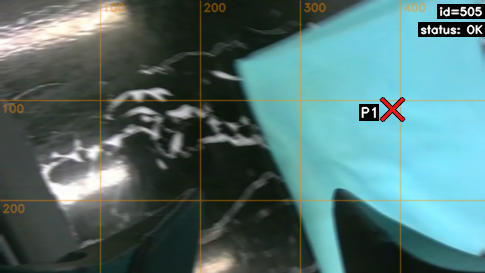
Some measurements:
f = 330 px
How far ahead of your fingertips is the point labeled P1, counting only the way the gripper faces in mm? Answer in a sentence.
Moving straight along its axis, the tool tip reaches the level of the point labeled P1 after 99 millimetres.
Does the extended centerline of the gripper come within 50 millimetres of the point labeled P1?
No.
